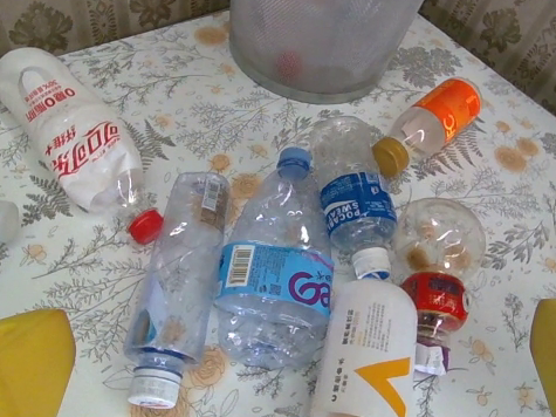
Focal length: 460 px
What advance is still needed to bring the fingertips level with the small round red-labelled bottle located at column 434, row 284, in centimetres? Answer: 21.8
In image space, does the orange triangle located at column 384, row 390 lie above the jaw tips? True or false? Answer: False
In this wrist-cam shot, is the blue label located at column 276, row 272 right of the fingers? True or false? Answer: False
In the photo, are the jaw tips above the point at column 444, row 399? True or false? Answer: True
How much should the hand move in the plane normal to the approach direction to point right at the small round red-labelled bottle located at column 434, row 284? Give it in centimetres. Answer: right: 11.5, down: 17.8
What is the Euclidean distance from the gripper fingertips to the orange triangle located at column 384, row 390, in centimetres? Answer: 23.6
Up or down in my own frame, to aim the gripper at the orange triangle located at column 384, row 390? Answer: down
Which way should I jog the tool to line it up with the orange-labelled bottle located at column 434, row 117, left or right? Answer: right
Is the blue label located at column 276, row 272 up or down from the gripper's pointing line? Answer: down
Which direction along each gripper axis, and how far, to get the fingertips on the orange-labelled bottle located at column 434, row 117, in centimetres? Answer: right: 15.3, down: 10.0, forward: 39.4
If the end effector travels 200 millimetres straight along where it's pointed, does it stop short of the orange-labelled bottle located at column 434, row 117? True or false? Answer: True
